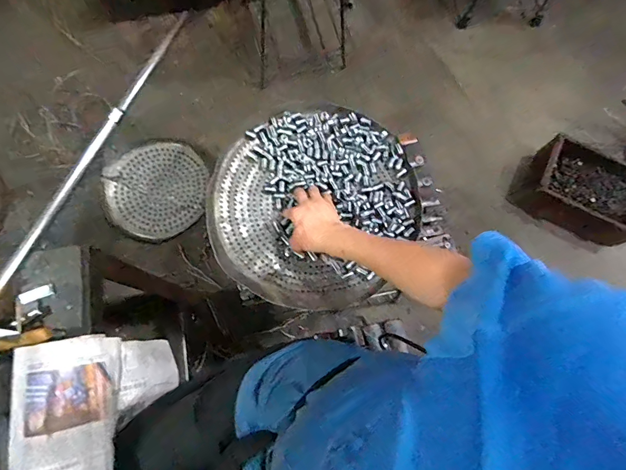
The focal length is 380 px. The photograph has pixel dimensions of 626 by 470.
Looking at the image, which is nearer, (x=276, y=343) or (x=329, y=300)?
(x=329, y=300)

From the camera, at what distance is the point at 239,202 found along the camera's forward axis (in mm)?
703

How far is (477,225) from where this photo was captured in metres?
1.599

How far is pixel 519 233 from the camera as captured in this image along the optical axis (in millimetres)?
1558

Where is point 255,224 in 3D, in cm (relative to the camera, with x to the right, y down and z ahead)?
(-10.6, -2.0, 69.9)

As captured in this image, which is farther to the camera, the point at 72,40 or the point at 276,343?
the point at 72,40

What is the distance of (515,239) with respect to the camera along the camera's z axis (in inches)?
62.73

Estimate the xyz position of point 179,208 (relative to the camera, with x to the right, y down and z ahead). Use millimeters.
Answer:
(-501, -98, 1416)

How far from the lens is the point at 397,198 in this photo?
2.302 feet

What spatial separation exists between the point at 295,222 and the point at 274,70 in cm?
125.4

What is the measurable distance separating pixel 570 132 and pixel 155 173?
1694 mm

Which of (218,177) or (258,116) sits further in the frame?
(258,116)

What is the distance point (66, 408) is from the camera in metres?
0.531

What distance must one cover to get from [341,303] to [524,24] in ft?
5.713

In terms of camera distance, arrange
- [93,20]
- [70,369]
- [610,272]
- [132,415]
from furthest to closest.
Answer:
[93,20] > [610,272] > [132,415] > [70,369]

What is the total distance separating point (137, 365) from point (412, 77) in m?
1.652

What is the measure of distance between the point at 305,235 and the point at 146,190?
1047mm

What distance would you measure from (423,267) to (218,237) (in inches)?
14.73

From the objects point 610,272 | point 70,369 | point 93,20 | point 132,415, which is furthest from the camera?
point 93,20

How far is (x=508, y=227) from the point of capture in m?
1.546

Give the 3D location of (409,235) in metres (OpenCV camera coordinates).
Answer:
(0.174, 0.000, 0.681)

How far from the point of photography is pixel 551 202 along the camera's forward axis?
1366 millimetres

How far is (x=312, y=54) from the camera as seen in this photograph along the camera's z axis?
168.5 cm
